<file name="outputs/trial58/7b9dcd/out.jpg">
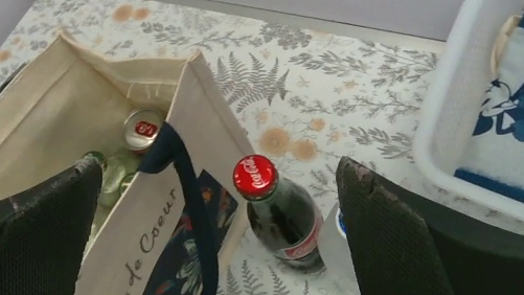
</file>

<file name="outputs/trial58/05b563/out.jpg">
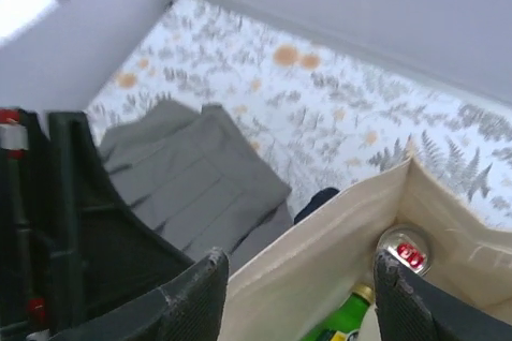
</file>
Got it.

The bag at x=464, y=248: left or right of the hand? Right, judging by the image.
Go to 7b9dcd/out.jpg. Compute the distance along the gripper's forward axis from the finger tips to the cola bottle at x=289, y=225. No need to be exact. Approx. 2 in.
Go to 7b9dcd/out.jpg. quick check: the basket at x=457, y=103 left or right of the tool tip Right for the basket at x=457, y=103.
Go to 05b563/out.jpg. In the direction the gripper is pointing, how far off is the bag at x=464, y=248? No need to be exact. About 3 in, forward only.
